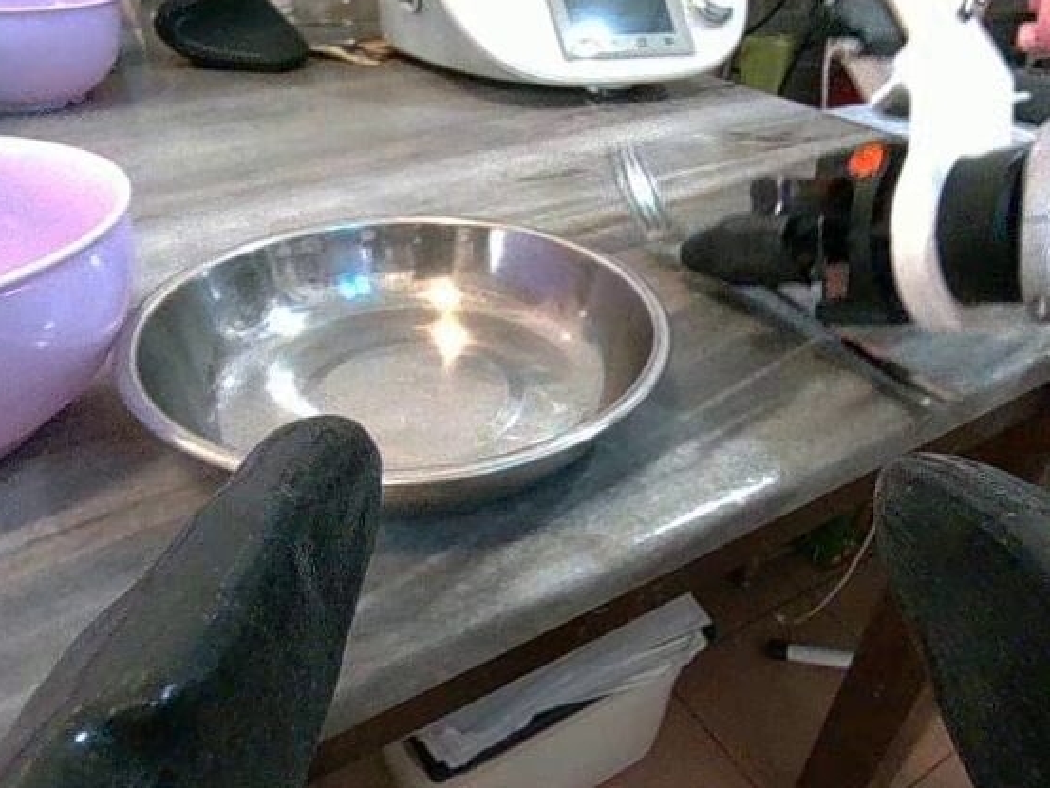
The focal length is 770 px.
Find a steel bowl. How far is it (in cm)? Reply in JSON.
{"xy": [485, 346], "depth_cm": 27.2}
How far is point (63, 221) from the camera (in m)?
0.240
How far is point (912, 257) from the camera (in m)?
0.232
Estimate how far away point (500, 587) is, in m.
0.190
